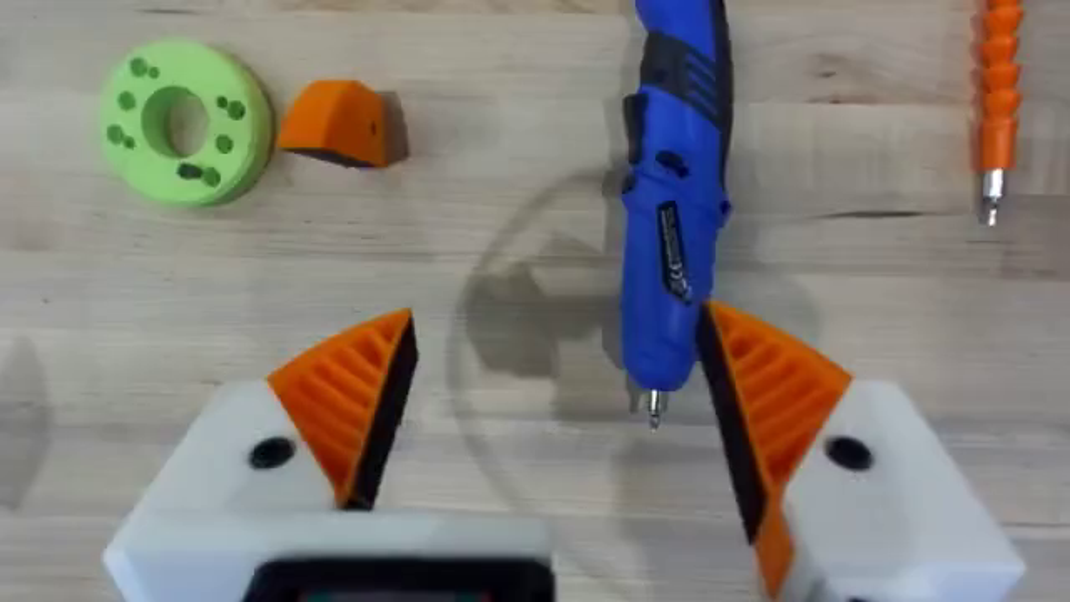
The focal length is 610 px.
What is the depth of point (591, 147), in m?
0.340
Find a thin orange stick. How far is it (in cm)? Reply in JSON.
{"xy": [998, 92], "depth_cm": 31.3}
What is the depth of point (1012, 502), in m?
0.345
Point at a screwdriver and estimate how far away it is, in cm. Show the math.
Location: (672, 199)
Endpoints: (624, 207), (726, 208)
Apparent span = sqrt((726 - 624)**2 + (208 - 207)**2) = 102 px
Physical span ~ 5.1 cm
Depth = focal length * physical span / apparent span = 610 * 5.1 / 102 = 30.5 cm
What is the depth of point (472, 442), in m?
0.361
